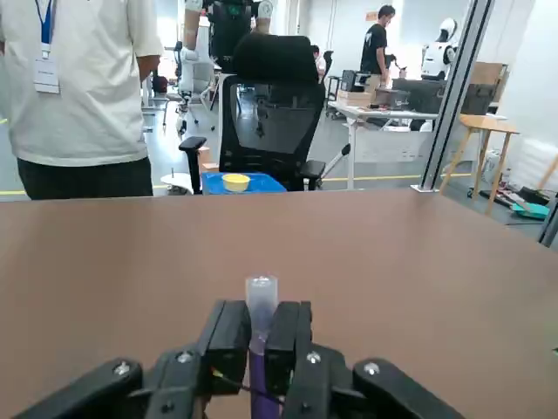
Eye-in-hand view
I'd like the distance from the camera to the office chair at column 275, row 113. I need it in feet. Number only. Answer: 5.2
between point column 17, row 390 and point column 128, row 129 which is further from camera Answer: point column 128, row 129
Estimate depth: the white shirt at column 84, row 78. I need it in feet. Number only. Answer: 3.0
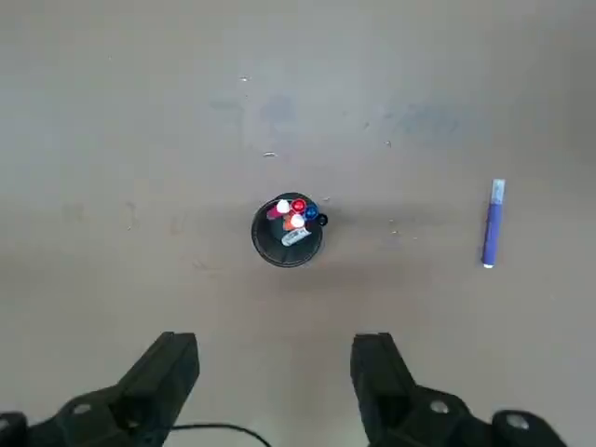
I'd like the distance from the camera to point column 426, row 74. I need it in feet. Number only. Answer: 1.6
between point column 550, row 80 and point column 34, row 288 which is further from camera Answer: point column 34, row 288
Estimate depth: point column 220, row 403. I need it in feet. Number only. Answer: 2.0
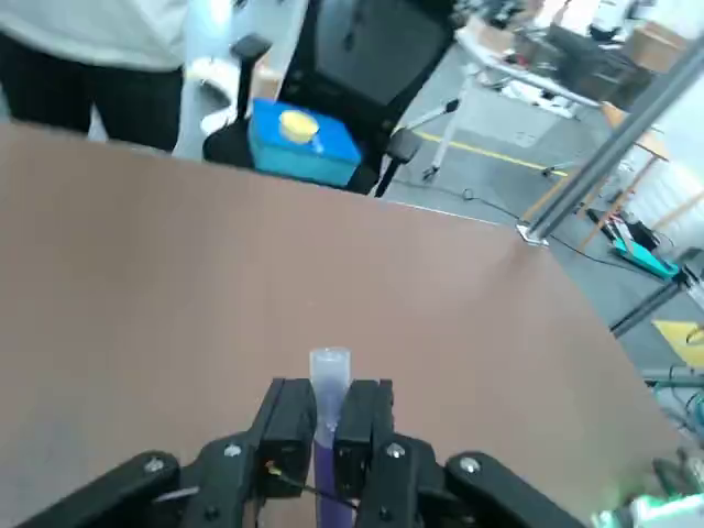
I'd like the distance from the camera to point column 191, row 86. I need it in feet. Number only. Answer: 7.6
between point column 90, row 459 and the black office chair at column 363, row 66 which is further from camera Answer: black office chair at column 363, row 66
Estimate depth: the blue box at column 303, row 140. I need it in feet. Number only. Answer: 4.2
